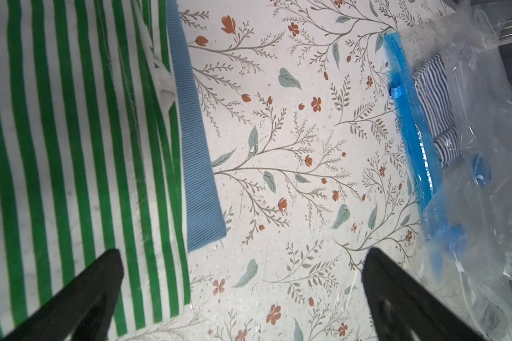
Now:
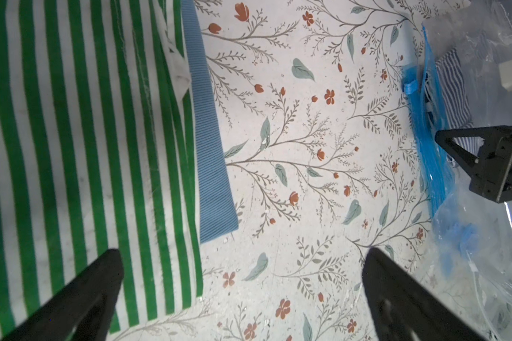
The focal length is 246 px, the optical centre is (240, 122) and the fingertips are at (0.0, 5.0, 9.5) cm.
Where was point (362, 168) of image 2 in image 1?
[349, 172]
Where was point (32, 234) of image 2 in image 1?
[20, 248]
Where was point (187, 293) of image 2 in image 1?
[175, 301]
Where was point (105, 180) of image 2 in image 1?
[92, 193]
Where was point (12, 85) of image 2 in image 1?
[0, 104]
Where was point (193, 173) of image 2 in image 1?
[180, 184]
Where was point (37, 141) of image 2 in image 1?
[24, 158]
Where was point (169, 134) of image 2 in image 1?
[155, 146]
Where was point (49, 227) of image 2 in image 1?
[37, 240]
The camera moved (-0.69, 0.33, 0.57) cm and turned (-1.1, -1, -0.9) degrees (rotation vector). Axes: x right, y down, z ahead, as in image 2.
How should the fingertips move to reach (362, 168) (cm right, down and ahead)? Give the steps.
Same point in image 1: (349, 172)
Lens distortion: small
Without the rotation = (349, 172) rotated by (1.1, 1, 0.9) degrees = (353, 169)
Disparity in x = 353 − 362 = -9 px, too small to triangulate
Estimated depth ≈ 28.9 cm
Right of the camera ≈ 14.2 cm
Down from the camera ≈ 5.1 cm
From the fingertips = (right, down, depth) − fingertips = (14.2, 5.1, 28.9) − (0.0, 5.0, 9.5) = (14.2, 0.1, 19.4) cm
Would closing now pinch that exact spot? no
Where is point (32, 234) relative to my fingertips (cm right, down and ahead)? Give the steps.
Same point in image 1: (20, 248)
Lens distortion: small
Without the rotation = (20, 248) rotated by (1.1, 1, 0.9) degrees = (28, 237)
Disparity in x = 28 − 32 = -4 px, too small to triangulate
Estimated depth ≈ 10.7 cm
Right of the camera ≈ -9.1 cm
Down from the camera ≈ 4.6 cm
From the fingertips = (right, down, depth) − fingertips = (-9.1, 4.6, 10.7) − (0.0, 5.0, 9.5) = (-9.1, -0.4, 1.2) cm
Would closing now pinch that exact spot? no
